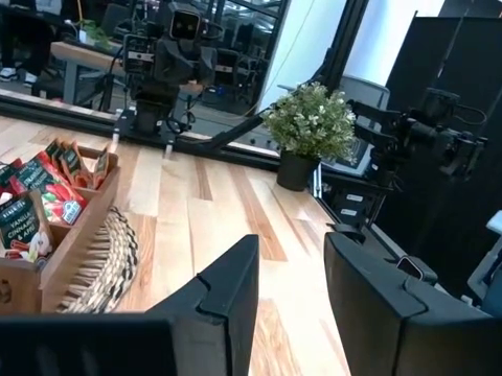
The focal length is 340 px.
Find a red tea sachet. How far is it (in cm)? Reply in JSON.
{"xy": [37, 177], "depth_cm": 30.7}
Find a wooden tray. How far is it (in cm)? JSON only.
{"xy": [39, 286], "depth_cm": 23.3}
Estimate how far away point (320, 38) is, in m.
4.453
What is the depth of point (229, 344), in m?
0.063
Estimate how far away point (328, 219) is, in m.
0.639
